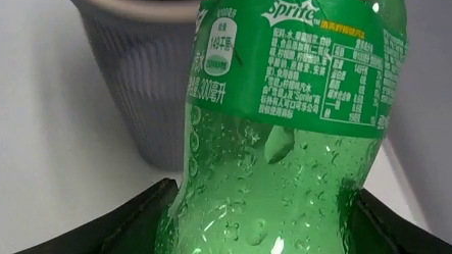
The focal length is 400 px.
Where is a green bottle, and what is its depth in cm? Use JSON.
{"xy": [301, 43], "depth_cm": 9.3}
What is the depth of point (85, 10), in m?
0.228
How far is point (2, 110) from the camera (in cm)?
47.1
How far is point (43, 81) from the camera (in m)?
0.496
